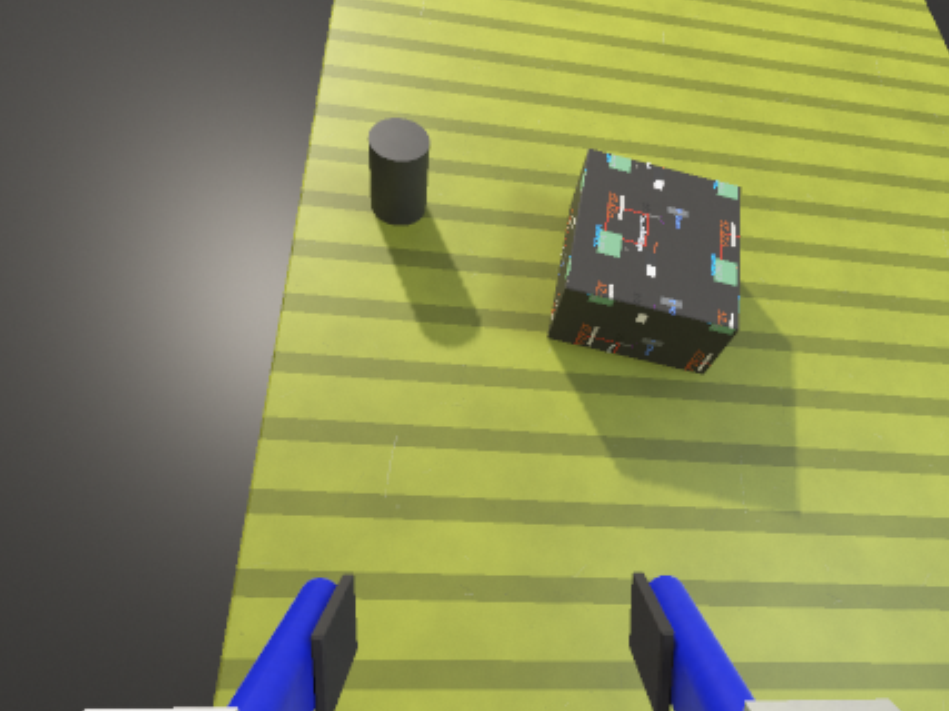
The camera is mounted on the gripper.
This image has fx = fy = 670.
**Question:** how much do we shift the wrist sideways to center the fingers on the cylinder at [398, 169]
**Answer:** To line the gripper up with the cylinder at [398, 169], it needs to move 6.4 cm left.

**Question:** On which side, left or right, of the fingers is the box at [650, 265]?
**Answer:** The lateral correction needed for the box at [650, 265] is to the right.

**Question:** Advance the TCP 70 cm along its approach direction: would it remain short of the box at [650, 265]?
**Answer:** Nope.

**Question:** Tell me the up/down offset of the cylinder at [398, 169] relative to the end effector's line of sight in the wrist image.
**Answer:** From the hand camera's perspective, the cylinder at [398, 169] is offset from the gripper centerline by 13.9 cm up.

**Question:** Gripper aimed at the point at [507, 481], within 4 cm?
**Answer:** Nope.

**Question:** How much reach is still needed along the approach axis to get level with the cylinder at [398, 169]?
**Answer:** Along where the gripper points, the separation between its tips and the cylinder at [398, 169] is 36.3 cm.

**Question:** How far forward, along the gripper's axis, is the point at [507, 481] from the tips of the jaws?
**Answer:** The forward offset of the point at [507, 481] from the gripper's fingertips along the gripper's axis is 28.8 cm.

